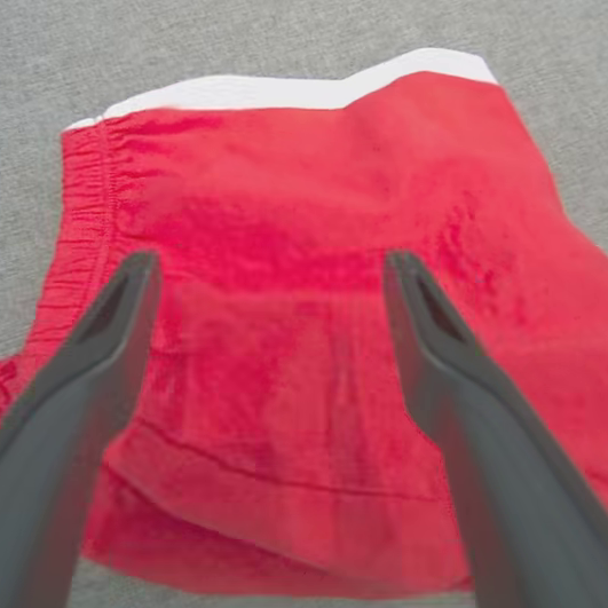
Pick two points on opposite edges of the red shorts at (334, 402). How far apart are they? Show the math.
Physical span ≈ 18.1 cm
Opposite edges: (330, 597), (343, 80)
Span in the image = √((343 − 330)² + (597 − 80)²) = 517 px
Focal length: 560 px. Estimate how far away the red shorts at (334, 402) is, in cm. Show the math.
Depth = focal length × physical span / span in the image = 560 × 18.1 / 517 = 19.6 cm
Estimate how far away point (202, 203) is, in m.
0.184
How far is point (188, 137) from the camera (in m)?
0.205
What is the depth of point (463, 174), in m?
0.187
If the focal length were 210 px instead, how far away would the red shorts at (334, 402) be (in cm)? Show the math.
Depth = focal length × physical span / span in the image = 210 × 18.1 / 517 = 7.4 cm
